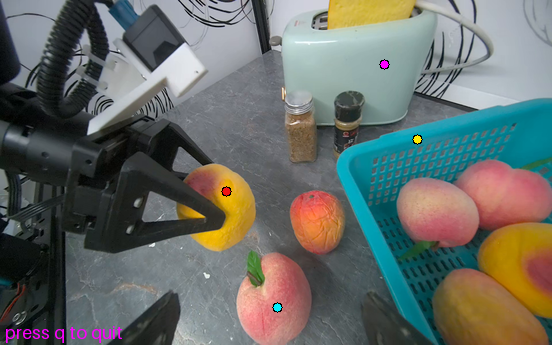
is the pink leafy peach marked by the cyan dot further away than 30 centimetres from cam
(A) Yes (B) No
B
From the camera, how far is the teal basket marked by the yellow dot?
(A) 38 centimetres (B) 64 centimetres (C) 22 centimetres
C
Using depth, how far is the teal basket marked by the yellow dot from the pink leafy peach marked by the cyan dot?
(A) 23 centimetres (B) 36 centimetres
A
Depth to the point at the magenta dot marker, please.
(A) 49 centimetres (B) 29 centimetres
B
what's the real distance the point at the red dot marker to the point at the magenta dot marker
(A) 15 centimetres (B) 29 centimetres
B
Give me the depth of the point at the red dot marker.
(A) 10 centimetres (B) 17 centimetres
B
